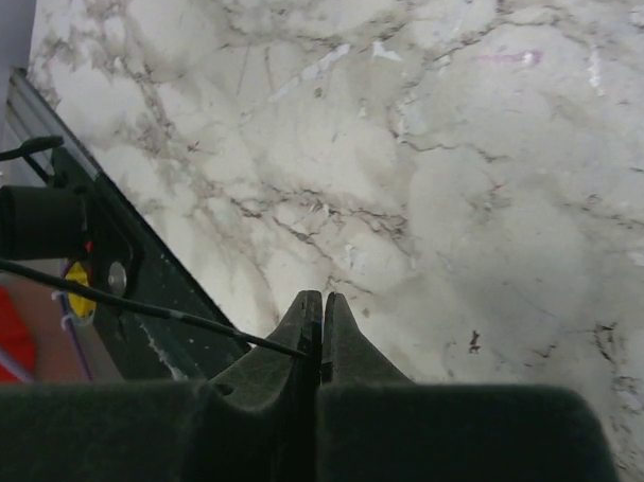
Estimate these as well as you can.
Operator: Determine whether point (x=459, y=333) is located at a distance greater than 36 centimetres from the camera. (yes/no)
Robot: no
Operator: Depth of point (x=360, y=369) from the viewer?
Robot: approx. 8.2 centimetres
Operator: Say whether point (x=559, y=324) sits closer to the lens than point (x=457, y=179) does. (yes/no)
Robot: yes
